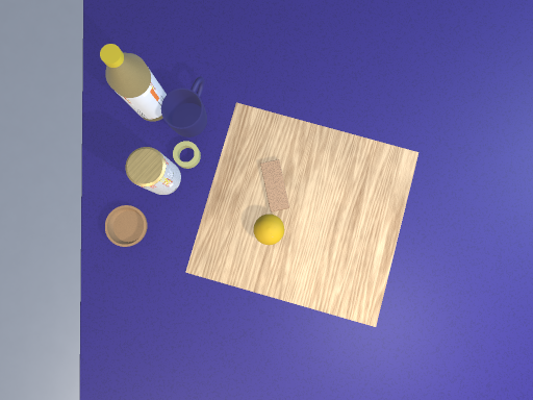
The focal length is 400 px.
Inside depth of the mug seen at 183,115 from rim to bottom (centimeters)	6.3
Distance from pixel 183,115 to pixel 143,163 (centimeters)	17.3
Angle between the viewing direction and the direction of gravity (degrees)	6
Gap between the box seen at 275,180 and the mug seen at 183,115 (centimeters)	12.9
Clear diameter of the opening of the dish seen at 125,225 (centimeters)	6.8
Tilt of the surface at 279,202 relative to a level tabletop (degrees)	1
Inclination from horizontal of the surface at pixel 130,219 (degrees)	0
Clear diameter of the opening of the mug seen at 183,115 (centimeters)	7.0
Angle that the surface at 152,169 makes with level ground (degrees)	0
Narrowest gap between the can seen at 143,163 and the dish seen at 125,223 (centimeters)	4.1
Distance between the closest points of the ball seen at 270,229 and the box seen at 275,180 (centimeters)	0.9
